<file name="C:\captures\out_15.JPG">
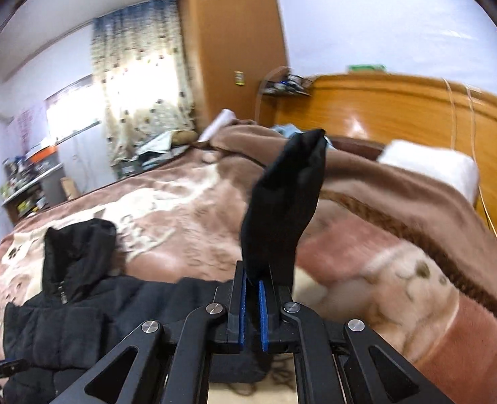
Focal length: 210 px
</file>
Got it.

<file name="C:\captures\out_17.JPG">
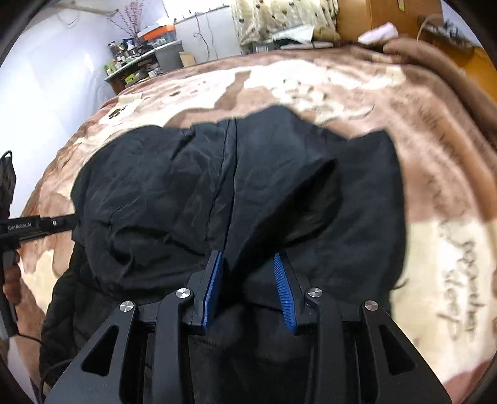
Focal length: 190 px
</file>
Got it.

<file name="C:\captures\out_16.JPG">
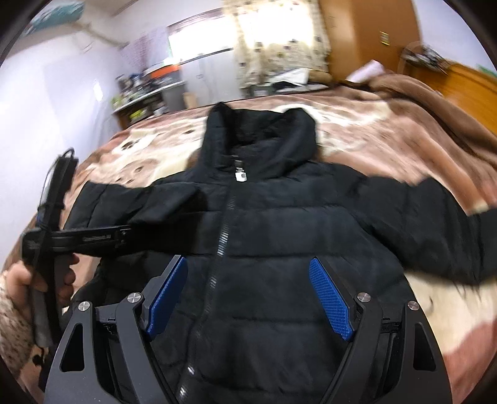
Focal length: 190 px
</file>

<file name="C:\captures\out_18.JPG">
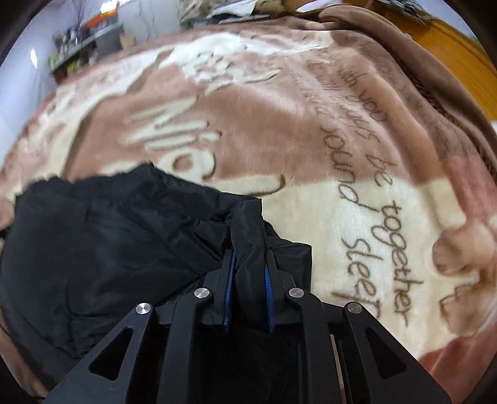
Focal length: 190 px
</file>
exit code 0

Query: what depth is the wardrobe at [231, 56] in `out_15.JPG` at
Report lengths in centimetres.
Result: 101 centimeters.
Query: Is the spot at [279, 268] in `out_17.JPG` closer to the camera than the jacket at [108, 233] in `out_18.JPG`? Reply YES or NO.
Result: YES.
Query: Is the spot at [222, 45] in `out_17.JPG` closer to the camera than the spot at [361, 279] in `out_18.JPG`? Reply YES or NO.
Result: NO.
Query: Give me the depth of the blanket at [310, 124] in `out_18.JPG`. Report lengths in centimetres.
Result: 23 centimeters.
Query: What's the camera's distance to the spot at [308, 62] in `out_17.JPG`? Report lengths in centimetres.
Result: 56 centimeters.
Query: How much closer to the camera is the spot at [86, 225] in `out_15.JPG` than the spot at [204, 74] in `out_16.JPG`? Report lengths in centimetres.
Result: 111 centimeters.
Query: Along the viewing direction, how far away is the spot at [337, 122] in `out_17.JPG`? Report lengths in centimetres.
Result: 29 centimeters.
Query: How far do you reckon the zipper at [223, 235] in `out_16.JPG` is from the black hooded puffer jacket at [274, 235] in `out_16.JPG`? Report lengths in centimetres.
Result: 7 centimeters.
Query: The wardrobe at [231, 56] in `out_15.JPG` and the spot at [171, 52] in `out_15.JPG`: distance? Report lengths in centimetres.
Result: 84 centimeters.
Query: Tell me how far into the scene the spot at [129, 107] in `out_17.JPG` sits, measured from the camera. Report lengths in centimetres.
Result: 69 centimeters.
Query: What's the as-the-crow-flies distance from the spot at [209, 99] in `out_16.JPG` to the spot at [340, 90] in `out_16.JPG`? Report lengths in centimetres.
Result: 143 centimeters.
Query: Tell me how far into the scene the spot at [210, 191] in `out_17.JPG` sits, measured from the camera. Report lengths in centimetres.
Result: 16 centimeters.
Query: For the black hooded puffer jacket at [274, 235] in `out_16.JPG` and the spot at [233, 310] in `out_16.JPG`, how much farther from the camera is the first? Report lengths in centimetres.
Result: 6 centimeters.
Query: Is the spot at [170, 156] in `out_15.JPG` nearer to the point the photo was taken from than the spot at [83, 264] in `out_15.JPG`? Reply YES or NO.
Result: NO.
